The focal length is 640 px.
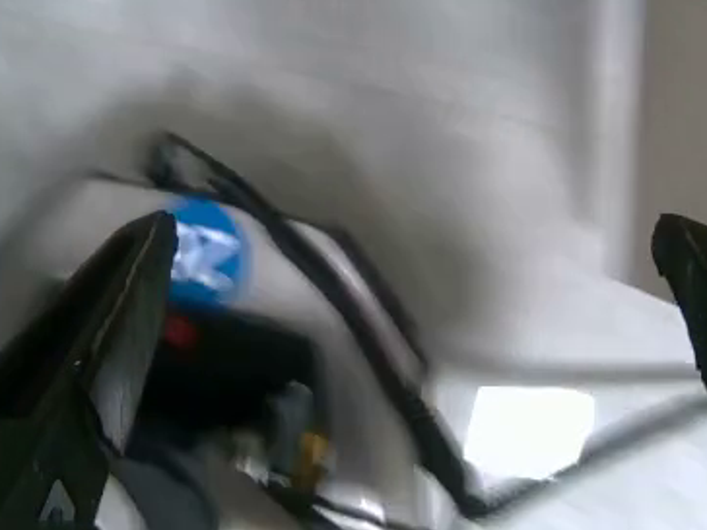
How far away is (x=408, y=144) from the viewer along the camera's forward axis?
0.776 m

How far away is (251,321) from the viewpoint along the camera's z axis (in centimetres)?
56.4

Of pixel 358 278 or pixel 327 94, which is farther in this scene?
pixel 327 94

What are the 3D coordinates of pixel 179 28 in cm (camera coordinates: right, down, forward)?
(-21.5, -29.4, 78.6)

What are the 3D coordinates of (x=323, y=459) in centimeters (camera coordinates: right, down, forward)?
(-2.5, 16.8, 55.5)

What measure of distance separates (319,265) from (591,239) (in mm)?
391

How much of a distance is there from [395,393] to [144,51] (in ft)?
1.753

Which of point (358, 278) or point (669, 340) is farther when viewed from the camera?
point (669, 340)

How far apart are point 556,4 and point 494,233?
27.8cm

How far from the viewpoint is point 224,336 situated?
0.563m

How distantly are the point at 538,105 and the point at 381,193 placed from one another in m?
0.220

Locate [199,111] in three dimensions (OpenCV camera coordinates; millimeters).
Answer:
(-193, -192, 797)

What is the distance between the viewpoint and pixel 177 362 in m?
0.561

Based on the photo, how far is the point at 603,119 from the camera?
761mm

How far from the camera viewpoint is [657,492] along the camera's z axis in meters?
0.811

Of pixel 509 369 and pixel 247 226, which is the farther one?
pixel 509 369

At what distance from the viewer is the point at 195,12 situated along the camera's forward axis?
779 millimetres

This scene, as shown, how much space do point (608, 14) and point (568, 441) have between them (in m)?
0.529

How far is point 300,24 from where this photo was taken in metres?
0.763

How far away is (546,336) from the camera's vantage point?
807 mm

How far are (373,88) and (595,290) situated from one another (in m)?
0.373
